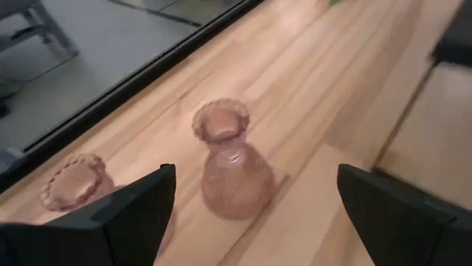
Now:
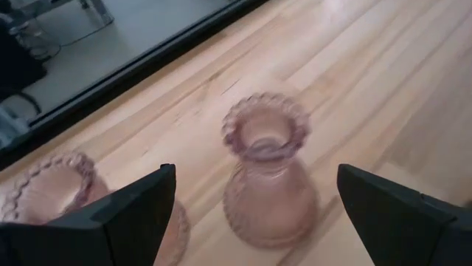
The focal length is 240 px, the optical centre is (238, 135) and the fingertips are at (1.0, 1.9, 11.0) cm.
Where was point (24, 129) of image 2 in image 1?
[20, 154]
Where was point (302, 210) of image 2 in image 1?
[261, 186]
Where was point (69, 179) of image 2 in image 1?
[84, 174]
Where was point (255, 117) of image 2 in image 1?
[215, 117]
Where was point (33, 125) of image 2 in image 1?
[27, 151]
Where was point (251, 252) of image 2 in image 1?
[226, 223]
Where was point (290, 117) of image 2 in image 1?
[238, 112]
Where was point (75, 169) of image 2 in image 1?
[89, 166]
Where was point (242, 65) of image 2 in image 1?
[207, 83]
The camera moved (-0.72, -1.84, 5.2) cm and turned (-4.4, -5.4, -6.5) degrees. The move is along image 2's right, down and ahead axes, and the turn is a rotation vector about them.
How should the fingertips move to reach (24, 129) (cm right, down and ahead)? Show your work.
In image 1: (20, 154)
Lens distortion: small
With the camera's turn undone = (20, 154) rotated by (4.4, 5.4, 6.5) degrees = (58, 113)
Disparity in x = 58 - 24 = 34 px
Pixels from centre = 58 - 238 = -180 px
Depth = (focal length * move right - pixels from centre * move ahead) / disparity = (240 * (-0.72) - (-180) * 5.2) / 34 = (-172.8 - (-936)) / 34 = 763.2 / 34 = 22.4 cm
Right of the camera ~ -20.2 cm
Down from the camera ~ -0.6 cm
Offset = (right, down, depth) - fingertips = (-20.2, -0.6, 22.4) - (1.0, 1.9, 11.0) = (-21.2, -2.5, 11.4) cm
Between the fingers? no
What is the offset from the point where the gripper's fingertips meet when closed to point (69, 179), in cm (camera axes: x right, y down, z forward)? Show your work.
In image 1: (84, 174)
Lens distortion: small
With the camera's turn undone = (84, 174) rotated by (4.4, 5.4, 6.5) degrees = (113, 138)
Disparity in x = 113 - 69 = 44 px
Pixels from centre = 113 - 238 = -125 px
Depth = (focal length * move right - pixels from centre * move ahead) / disparity = (240 * (-0.72) - (-125) * 5.2) / 44 = (-172.8 - (-650)) / 44 = 477.2 / 44 = 10.8 cm
Right of the camera = (x - centre x) * depth / focal length = (69 - 238) * 10.8 / 240 = -7.6 cm
Down from the camera = (y - centre y) * depth / focal length = (179 - 135) * 10.8 / 240 = 2.0 cm
Offset = (right, down, depth) - fingertips = (-7.6, 2.0, 10.8) - (1.0, 1.9, 11.0) = (-8.6, 0.1, -0.2) cm
Between the fingers? no
